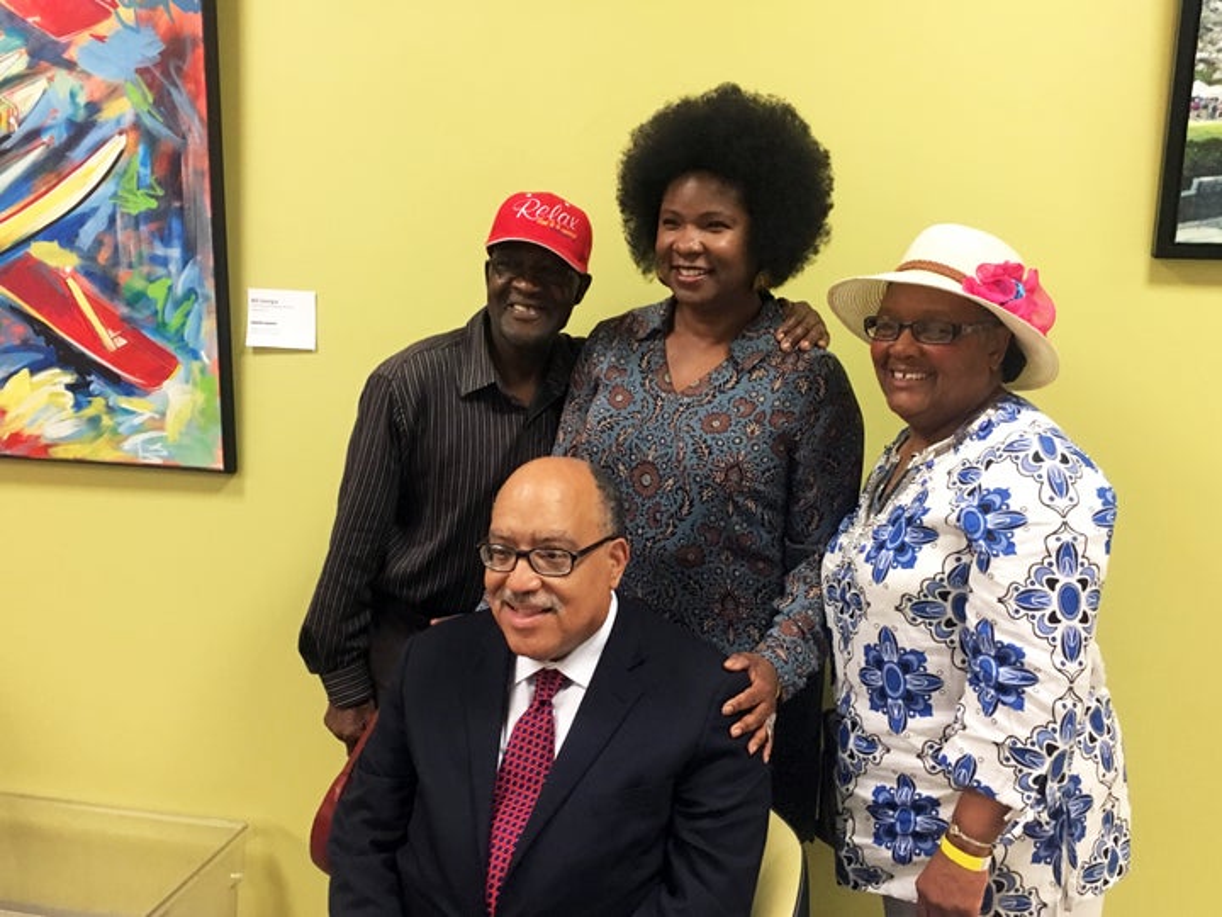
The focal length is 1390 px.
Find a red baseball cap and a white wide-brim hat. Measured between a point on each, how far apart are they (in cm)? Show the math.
Red baseball cap: at (545, 226), depth ~ 214.3 cm
White wide-brim hat: at (968, 281), depth ~ 184.2 cm
Offset across the image ~ 58.9 cm
Depth offset = 214.3 - 184.2 = 30.1 cm
Straight-line distance = sqrt(offset across the image**2 + depth offset**2) = sqrt(58.9**2 + 30.1**2) = 66.1 cm
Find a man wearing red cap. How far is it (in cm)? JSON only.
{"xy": [452, 452], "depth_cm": 222.2}
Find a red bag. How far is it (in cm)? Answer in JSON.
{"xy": [331, 802], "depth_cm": 218.9}
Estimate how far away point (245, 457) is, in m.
2.666
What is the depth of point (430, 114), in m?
2.495
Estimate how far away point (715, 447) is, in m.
2.053
